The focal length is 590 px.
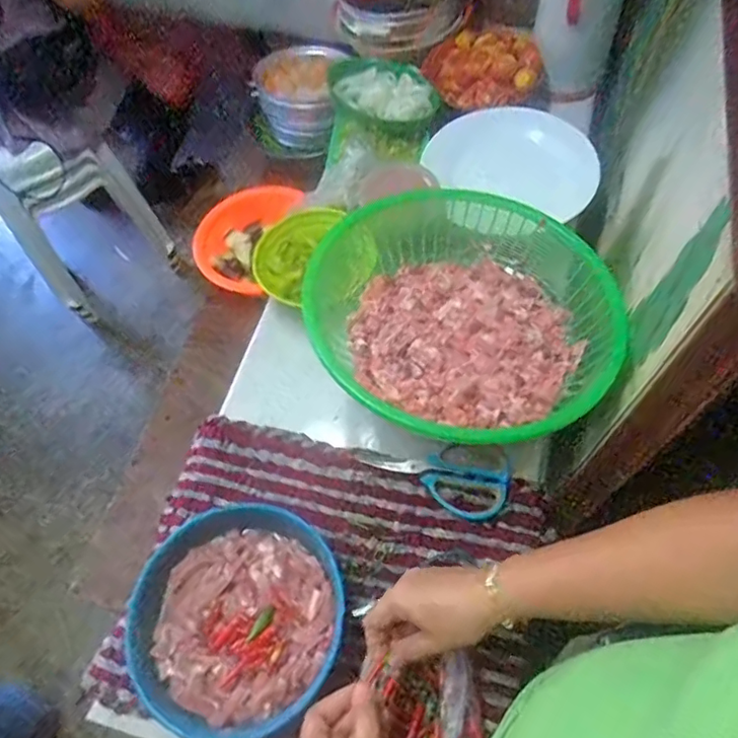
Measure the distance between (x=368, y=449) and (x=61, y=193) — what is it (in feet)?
3.796

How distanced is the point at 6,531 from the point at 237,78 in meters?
1.322

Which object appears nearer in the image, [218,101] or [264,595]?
[264,595]

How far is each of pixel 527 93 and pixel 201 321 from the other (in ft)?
2.473

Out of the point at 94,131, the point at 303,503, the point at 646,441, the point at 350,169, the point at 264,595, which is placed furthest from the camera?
the point at 94,131

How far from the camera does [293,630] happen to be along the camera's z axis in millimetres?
596

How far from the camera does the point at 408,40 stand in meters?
0.978

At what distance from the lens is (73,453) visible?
1563 mm

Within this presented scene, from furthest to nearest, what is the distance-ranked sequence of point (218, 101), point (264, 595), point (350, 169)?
point (218, 101)
point (350, 169)
point (264, 595)

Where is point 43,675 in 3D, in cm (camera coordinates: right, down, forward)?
(-77.0, 72.4, 139.4)

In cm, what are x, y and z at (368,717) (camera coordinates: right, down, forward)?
(0.0, 28.0, 47.5)

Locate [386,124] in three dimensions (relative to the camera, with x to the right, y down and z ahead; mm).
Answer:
(28, -384, 925)

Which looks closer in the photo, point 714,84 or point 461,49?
point 714,84

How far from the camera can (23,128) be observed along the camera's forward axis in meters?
1.351

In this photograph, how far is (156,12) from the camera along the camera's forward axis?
1513 mm

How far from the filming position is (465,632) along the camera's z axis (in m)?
0.480

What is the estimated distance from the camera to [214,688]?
575mm

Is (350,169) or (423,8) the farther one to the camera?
(423,8)

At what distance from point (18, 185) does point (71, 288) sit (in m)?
0.316

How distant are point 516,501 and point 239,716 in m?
0.361

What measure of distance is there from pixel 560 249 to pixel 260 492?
0.464 metres

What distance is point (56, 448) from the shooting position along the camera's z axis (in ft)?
5.153

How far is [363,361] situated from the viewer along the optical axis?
66.1 cm
